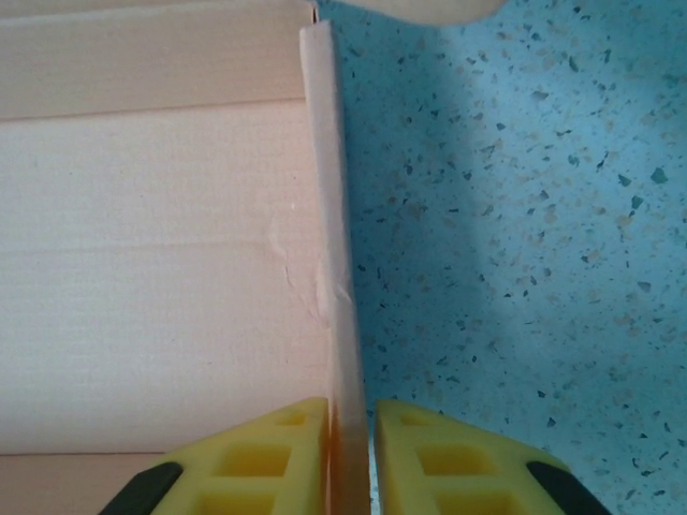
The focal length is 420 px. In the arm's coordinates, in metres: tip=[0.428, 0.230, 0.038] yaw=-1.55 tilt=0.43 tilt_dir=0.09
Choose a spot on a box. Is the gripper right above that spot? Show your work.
Box: pixel (177, 305)
Where the gripper would land: (351, 417)
Gap right in the picture ≈ -0.050 m
Gap up in the picture ≈ 0.022 m
Picture right, in the arm's axes = (cos(yaw), sin(yaw)) = (cos(-1.55), sin(-1.55)) = (0.021, -1.000)
Picture up, in the arm's axes = (-sin(yaw), cos(yaw)) = (1.000, 0.021)
Move = gap right · picture right + gap up · picture up = -0.050 · (0.021, -1.000) + 0.022 · (1.000, 0.021) = (0.021, 0.050) m
Target = tip + move = (0.428, 0.230) + (0.021, 0.050) = (0.449, 0.280) m
Length of the move = √(0.021² + 0.050²) = 0.054 m
Lined up (within 0.02 m)? 0.054 ≥ 0.02, so no
